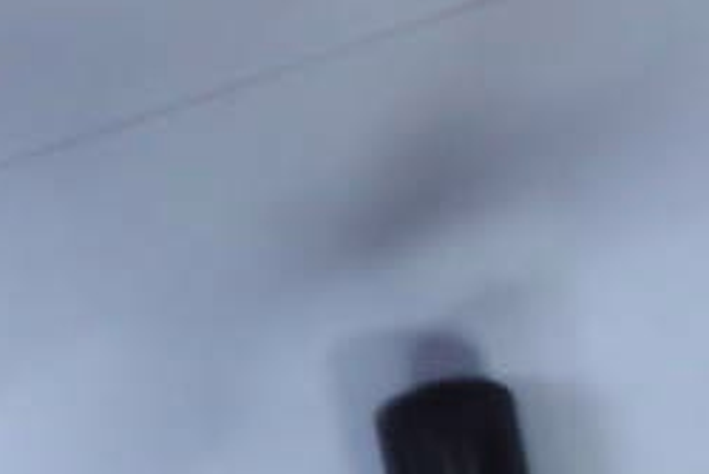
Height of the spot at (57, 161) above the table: 0.0 in
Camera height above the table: 5.3 in
